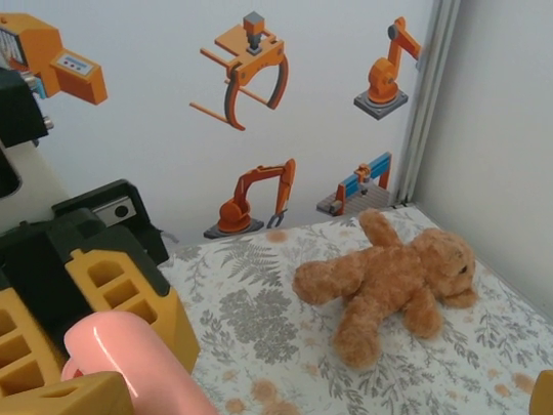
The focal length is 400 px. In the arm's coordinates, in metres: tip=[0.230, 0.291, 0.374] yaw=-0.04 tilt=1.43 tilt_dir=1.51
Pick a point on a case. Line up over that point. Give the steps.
Case: at (154, 400)
Going straight down, the gripper lands: below the picture
Error right in the picture ≈ -0.044 m
Error up in the picture ≈ 0.004 m
Picture right, in the arm's axes = (cos(yaw), sin(yaw)) = (cos(-0.04), sin(-0.04)) = (0.999, -0.040)
Picture up, in the arm's axes = (-sin(yaw), cos(yaw)) = (0.040, 0.999)
Move = error right * picture right + error up * picture up = -0.044 * (0.999, -0.040) + 0.004 * (0.040, 0.999) = (-0.044, 0.006) m
New position = tip + move = (0.230, 0.291) + (-0.044, 0.006) = (0.186, 0.297) m
Length of the move = sqrt((-0.044)^2 + 0.006^2) = 0.044 m
Lined up before the move (within 0.02 m)? 0.044 >= 0.02, so no
